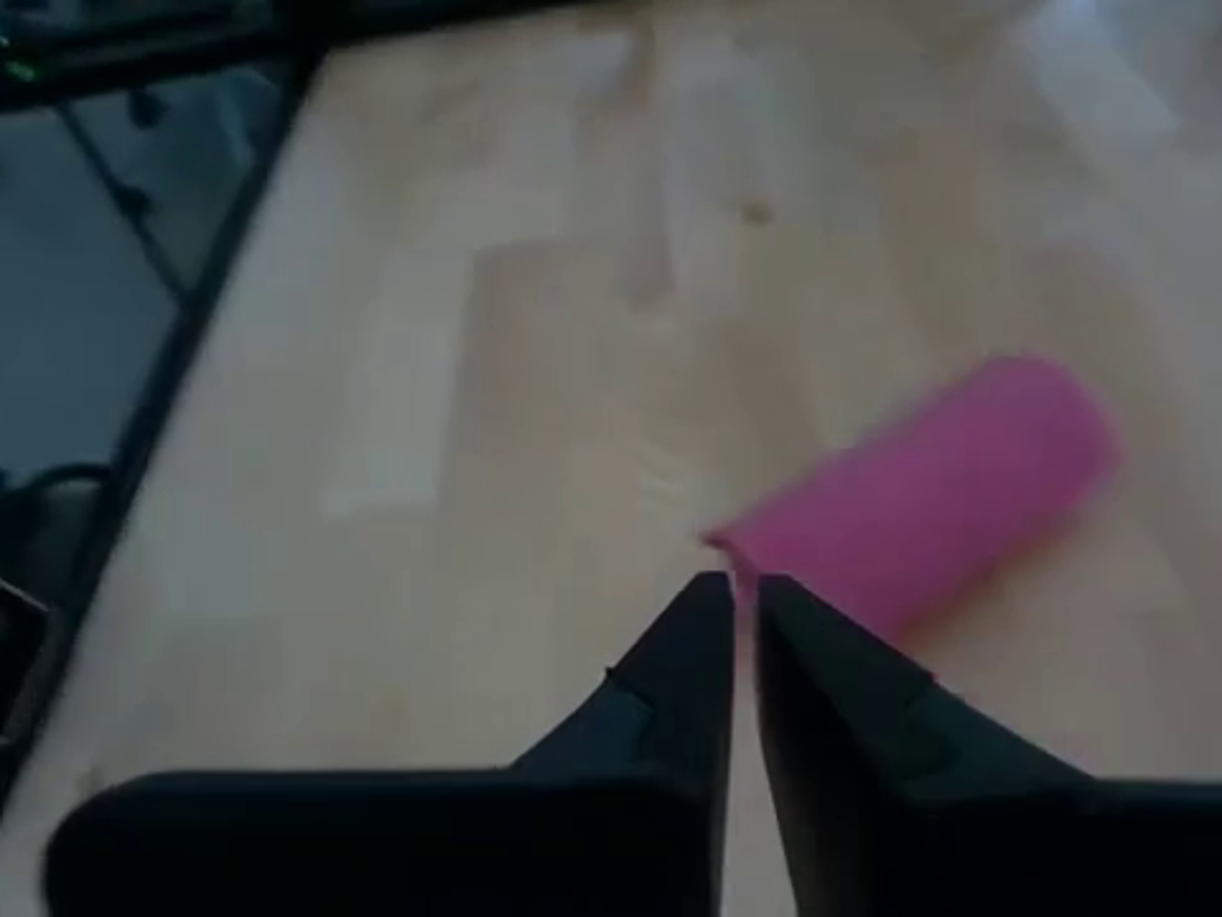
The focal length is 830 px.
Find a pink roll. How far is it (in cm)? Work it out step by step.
Location: (968, 480)
Edges: (876, 433), (968, 582)
Span in pixels = sqrt((968 - 876)^2 + (582 - 433)^2) = 175 px
Real span: about 4.8 cm
Distance = focal length * real span / span in pixels = 830 * 4.8 / 175 = 22.8 cm
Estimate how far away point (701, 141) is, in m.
0.391
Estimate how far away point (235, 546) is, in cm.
28.6
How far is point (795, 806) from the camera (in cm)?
8.1
